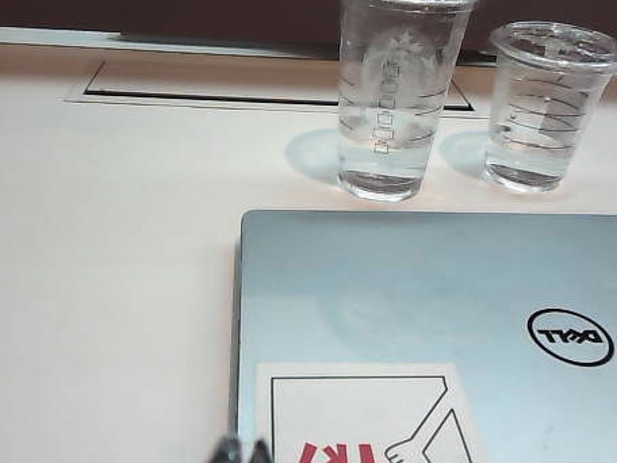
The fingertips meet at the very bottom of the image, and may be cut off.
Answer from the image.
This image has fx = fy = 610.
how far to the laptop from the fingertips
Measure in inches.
approx. 10.2 in
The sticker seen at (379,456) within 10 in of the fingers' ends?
yes
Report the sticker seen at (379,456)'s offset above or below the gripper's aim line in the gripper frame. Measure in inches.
down: 4.6 in
